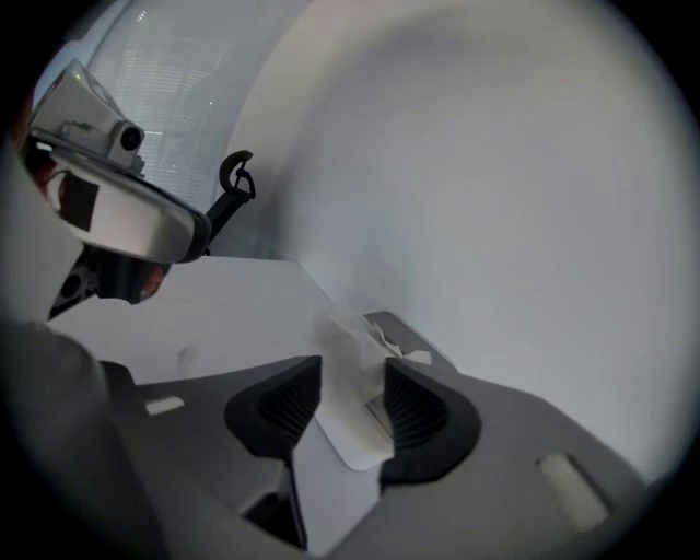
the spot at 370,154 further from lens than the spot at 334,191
no

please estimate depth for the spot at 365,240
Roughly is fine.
267 millimetres from the camera.

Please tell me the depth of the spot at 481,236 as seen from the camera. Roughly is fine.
The depth is 142 millimetres.

